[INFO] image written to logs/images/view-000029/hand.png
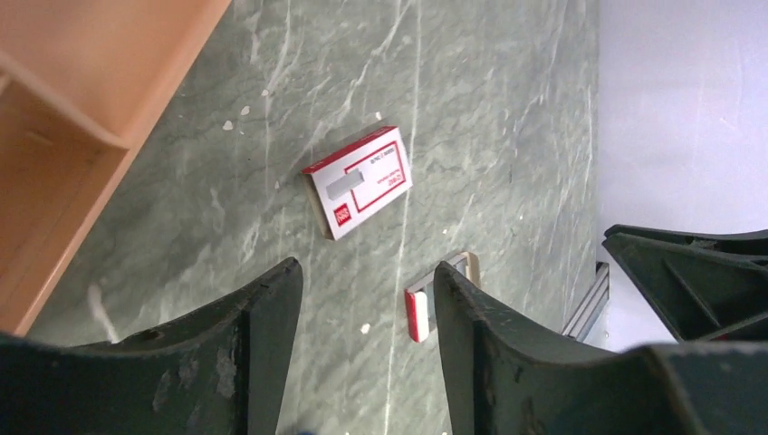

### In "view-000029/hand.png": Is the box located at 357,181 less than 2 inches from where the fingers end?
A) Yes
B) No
B)

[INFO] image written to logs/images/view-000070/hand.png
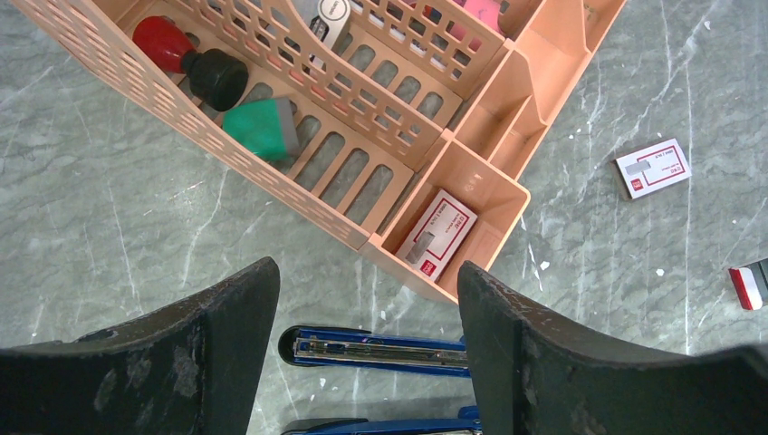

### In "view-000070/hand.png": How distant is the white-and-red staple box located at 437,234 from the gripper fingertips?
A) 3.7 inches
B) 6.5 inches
B)

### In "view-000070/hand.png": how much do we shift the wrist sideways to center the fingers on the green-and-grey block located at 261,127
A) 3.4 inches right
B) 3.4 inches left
B)

